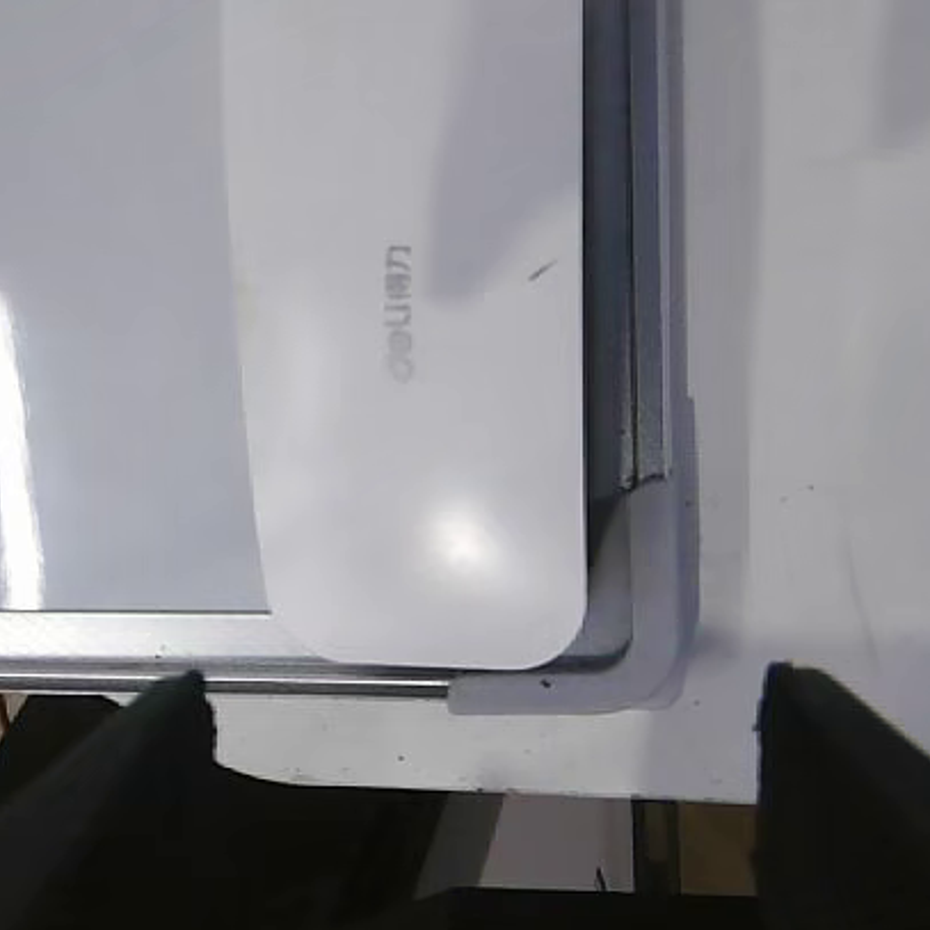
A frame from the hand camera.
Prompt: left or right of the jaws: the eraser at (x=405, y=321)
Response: left

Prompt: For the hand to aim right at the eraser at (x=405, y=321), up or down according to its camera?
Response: up

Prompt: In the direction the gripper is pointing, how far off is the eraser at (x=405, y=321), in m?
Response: 0.085 m

